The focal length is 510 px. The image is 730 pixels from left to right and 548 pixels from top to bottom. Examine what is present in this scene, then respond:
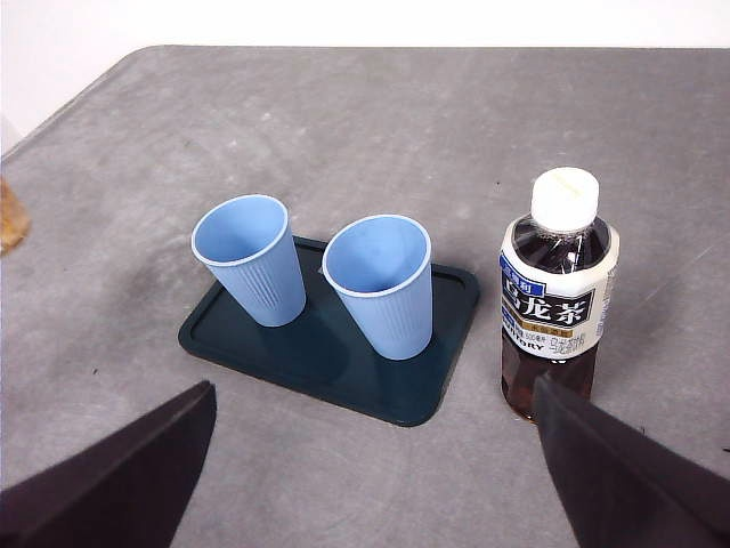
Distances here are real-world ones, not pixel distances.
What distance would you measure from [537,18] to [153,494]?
75.9cm

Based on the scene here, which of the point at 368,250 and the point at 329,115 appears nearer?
the point at 368,250

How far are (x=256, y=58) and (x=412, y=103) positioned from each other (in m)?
0.332

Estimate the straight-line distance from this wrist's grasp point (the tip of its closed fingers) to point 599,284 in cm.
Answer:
18.5

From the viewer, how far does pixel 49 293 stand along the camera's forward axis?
589mm

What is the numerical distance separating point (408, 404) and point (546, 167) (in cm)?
31.3

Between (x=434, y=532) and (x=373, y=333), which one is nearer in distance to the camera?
(x=434, y=532)

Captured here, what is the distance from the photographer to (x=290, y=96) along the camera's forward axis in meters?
0.767

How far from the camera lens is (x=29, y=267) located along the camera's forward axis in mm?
628

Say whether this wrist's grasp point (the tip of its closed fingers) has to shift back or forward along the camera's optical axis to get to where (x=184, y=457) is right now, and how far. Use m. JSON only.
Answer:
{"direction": "back", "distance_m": 0.018}

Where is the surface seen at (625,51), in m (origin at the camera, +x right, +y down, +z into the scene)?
(0.327, -0.286, 0.671)

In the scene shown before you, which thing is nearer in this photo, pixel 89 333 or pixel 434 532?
pixel 434 532

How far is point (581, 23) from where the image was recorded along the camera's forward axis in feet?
2.229

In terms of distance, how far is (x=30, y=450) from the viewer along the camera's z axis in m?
0.459

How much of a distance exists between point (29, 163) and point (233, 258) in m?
0.537

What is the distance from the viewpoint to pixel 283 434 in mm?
421

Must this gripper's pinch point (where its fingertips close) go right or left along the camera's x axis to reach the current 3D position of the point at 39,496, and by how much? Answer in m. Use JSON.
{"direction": "left", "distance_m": 0.050}

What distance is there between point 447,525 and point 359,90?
0.586 meters

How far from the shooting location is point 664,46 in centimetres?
66.1

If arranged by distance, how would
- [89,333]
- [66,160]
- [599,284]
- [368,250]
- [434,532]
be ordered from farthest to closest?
[66,160] > [89,333] > [368,250] > [434,532] > [599,284]

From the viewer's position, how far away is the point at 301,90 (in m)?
0.773

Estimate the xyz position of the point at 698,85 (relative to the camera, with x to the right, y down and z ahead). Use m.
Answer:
(0.378, -0.218, 0.600)

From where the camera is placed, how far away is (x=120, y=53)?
1.039 metres

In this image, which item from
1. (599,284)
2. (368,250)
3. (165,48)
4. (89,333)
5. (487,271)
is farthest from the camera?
(165,48)

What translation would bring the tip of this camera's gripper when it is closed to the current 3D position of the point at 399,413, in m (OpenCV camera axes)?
(0.019, 0.082, 0.283)

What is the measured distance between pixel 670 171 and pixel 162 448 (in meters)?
0.560

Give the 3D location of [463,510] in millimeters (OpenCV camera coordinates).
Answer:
(62, 166, 358)
